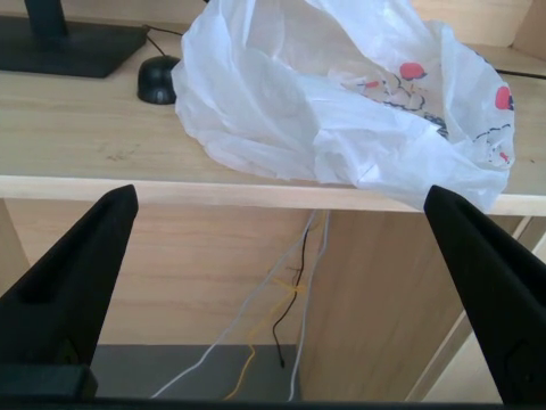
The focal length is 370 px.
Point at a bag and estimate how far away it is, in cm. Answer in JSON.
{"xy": [349, 103], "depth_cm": 17.8}
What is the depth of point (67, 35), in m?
0.495
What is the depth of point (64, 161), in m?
0.275
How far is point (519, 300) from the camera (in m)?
0.083
